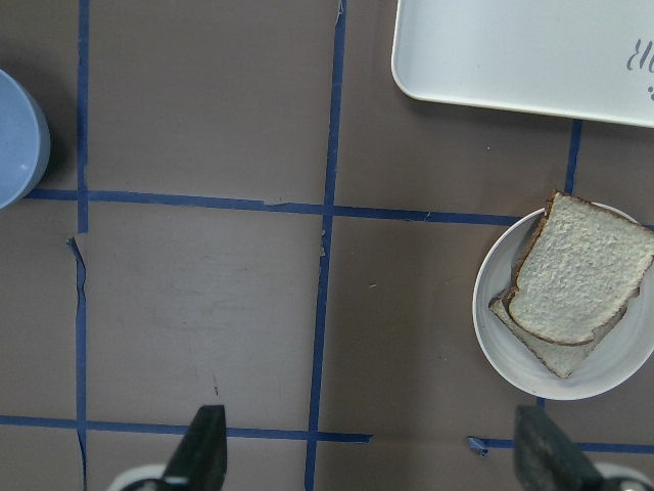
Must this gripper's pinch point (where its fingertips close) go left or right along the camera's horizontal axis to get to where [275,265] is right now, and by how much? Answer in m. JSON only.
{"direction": "left", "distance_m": 0.068}

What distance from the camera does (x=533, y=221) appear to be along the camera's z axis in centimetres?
46.5

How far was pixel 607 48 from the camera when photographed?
466 millimetres

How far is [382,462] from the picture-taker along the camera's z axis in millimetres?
513

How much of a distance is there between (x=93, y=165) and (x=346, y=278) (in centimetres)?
27.5

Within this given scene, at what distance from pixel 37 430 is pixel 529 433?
0.532m

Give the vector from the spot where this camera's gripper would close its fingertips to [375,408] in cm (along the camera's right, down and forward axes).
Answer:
(3.6, 11.4, 34.5)

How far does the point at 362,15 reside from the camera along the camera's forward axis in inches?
17.94

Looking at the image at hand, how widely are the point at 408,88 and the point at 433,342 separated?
0.850ft

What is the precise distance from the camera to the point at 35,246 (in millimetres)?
472

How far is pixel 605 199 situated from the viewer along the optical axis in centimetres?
48.9

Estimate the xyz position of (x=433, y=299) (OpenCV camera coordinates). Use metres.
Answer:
(0.108, 0.054, 0.493)

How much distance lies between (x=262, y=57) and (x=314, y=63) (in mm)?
51

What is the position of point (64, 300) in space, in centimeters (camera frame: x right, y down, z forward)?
(-26.9, 5.3, 48.0)

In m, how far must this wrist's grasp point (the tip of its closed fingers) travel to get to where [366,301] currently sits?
0.331

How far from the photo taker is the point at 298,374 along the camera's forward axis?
19.60 inches

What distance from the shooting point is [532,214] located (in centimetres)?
45.8

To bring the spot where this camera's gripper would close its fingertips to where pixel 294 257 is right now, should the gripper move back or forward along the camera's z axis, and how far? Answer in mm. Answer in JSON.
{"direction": "forward", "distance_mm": 322}

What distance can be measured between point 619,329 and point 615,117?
0.721 ft

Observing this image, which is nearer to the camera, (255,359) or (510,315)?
(510,315)

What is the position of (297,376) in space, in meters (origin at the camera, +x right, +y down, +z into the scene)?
(-0.033, 0.136, 0.498)

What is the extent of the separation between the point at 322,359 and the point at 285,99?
266 millimetres

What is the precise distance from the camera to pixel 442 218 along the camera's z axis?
1.585 feet

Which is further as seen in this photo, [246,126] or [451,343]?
[451,343]

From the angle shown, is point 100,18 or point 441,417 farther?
point 441,417
